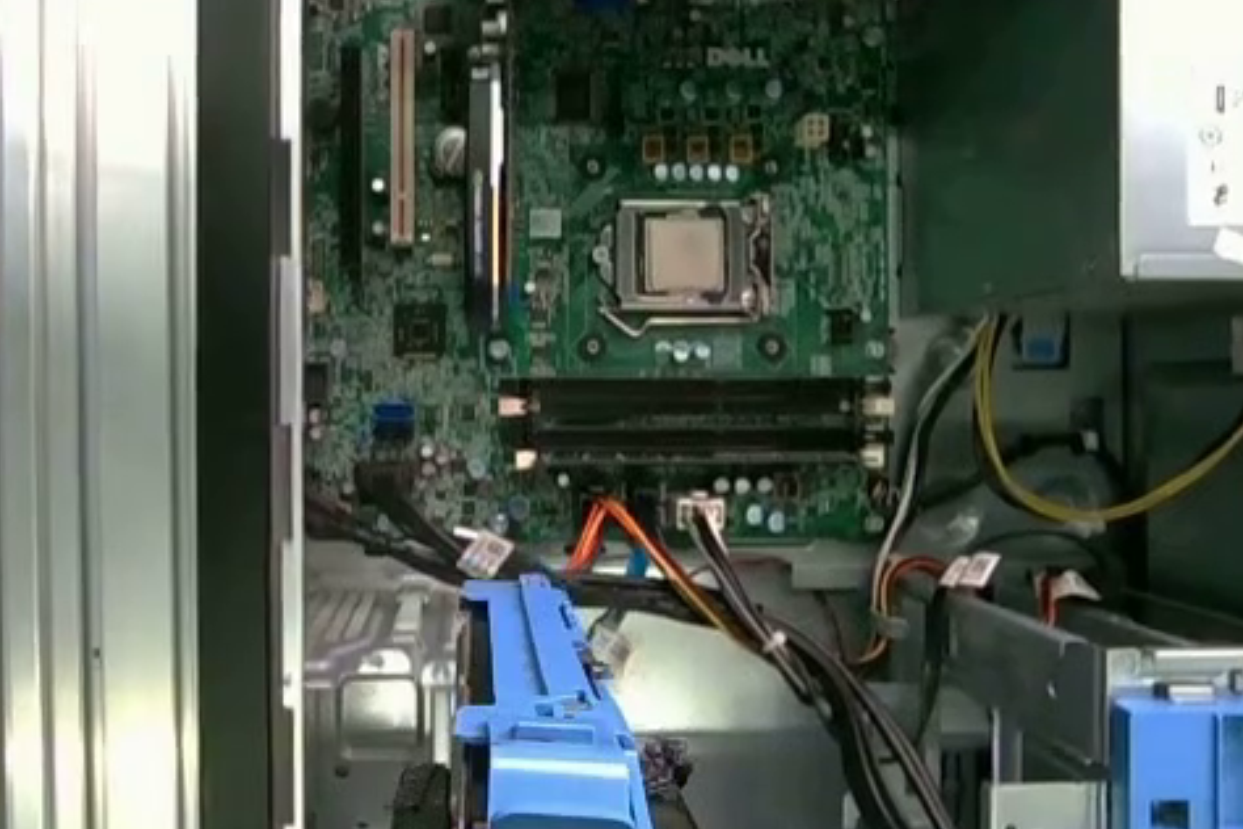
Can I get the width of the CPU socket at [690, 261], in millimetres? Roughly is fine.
66
